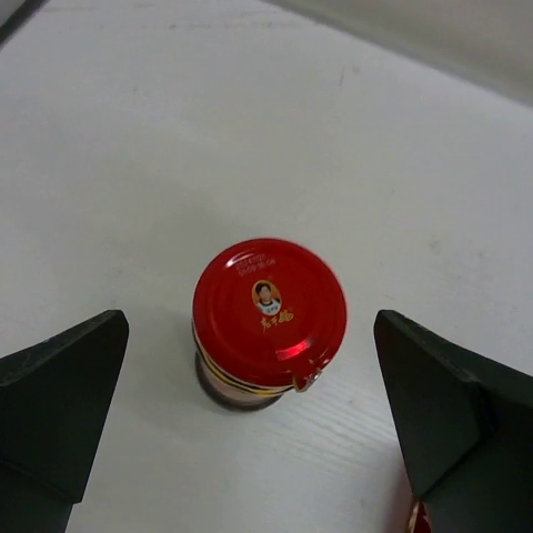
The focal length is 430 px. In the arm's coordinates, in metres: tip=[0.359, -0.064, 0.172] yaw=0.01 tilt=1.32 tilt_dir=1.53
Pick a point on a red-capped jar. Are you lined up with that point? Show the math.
Red-capped jar: at (269, 313)
Where the gripper would land if lowered vertically: (239, 342)
Offset right in the picture ≈ 0.012 m
Offset up in the picture ≈ 0.013 m
Picture right, in the arm's axes = (cos(yaw), sin(yaw)) = (cos(0.01), sin(0.01)) = (1.000, 0.010)
Picture up, in the arm's axes = (-sin(yaw), cos(yaw)) = (-0.010, 1.000)
Move = offset right × picture right + offset up × picture up = 0.012 × (1.000, 0.010) + 0.013 × (-0.010, 1.000) = (0.012, 0.013) m
New position = tip + move = (0.359, -0.064) + (0.012, 0.013) = (0.371, -0.051) m
Length of the move = √(0.012² + 0.013²) = 0.018 m
Lined up (within 0.02 m)? 0.018 < 0.02, so yes
